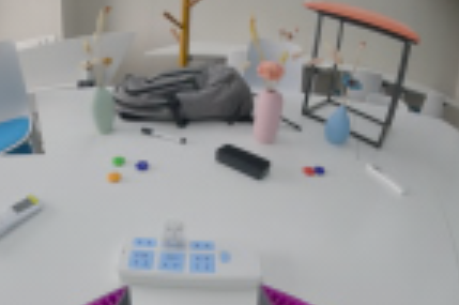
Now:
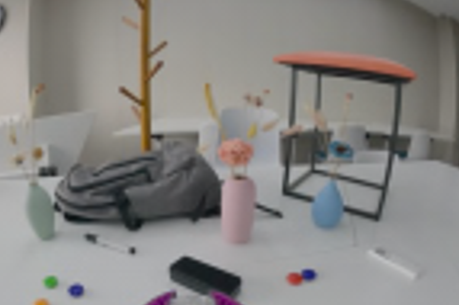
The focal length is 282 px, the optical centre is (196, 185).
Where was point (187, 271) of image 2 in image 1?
[231, 153]
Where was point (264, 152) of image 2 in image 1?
[289, 78]
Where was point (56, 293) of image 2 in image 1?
[125, 169]
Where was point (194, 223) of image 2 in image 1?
[230, 125]
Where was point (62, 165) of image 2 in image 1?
[101, 79]
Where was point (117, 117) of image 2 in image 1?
[149, 39]
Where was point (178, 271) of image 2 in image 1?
[223, 153]
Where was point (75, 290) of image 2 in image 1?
[141, 165]
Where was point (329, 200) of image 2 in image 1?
[339, 123]
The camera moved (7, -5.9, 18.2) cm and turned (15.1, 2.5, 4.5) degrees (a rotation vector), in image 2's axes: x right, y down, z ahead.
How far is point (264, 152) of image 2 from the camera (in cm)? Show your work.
Match in image 1: (289, 78)
Lens distortion: too large to triangulate
Depth by eye: about 173.0 cm
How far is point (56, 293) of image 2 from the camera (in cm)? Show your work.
Match in image 1: (125, 169)
Lens distortion: too large to triangulate
Depth by eye: about 46.0 cm
